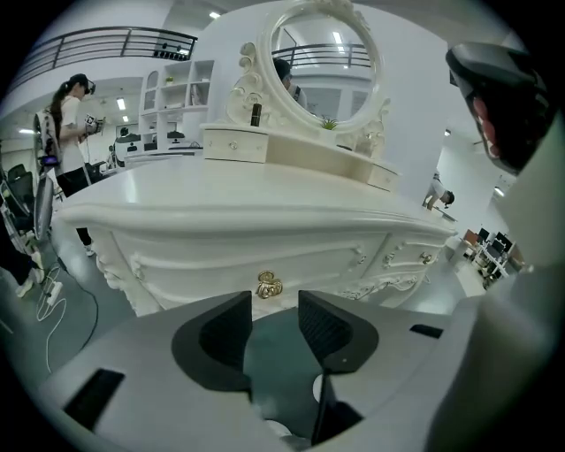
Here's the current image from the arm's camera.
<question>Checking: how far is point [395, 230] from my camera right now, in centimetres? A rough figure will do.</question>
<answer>17</answer>
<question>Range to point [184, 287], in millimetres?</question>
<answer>118</answer>
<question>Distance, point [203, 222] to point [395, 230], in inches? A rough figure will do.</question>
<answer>9</answer>
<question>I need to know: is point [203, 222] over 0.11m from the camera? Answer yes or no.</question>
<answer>No</answer>
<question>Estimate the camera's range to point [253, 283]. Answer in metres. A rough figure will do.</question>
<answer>0.14</answer>
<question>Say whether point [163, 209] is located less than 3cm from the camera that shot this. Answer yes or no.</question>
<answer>No</answer>
